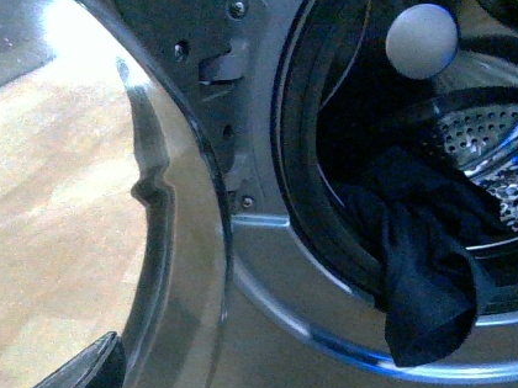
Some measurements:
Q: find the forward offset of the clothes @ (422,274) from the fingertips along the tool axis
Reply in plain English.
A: Still 303 mm.
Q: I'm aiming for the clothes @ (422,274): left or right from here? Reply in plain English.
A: Right for the clothes @ (422,274).
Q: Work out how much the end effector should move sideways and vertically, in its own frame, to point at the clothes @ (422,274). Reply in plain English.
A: You'd move 126 mm right and 166 mm down.
